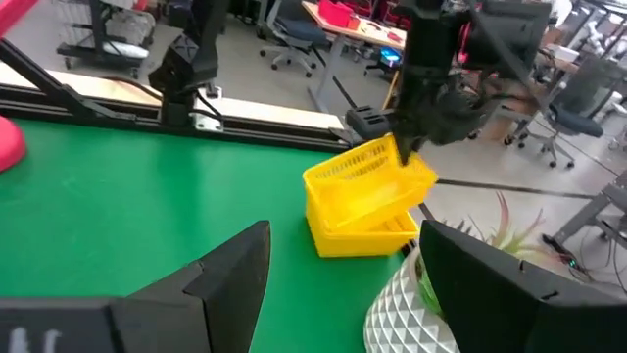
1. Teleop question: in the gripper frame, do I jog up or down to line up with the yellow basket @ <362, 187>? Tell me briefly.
Go down.
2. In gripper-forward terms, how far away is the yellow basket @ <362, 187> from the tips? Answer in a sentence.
The approach-axis offset between the TCP and the yellow basket @ <362, 187> is 0.354 m.
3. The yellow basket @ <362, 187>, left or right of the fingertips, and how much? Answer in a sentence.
Measured sideways from the fingers, the position of the yellow basket @ <362, 187> is 0.064 m to the right.
